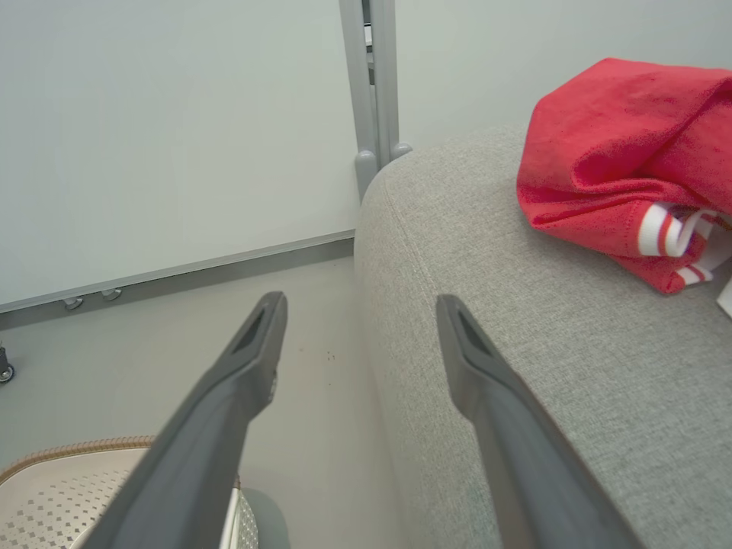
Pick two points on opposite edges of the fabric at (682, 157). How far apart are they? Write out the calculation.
Actual span ≈ 10.6 cm
Edge pixels: (669, 292), (691, 68)
Apparent span = √((691 - 669)² + (292 - 68)²) = 225 px
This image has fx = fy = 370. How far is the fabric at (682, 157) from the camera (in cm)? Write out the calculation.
Distance from the camera = focal length · actual span / apparent span = 370 · 10.6 / 225 = 17.4 cm
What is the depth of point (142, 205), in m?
0.661
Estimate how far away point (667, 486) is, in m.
0.133
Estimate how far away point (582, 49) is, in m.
0.612
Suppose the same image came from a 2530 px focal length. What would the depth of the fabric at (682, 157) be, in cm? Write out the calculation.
Distance from the camera = focal length · actual span / apparent span = 2530 · 10.6 / 225 = 119.2 cm
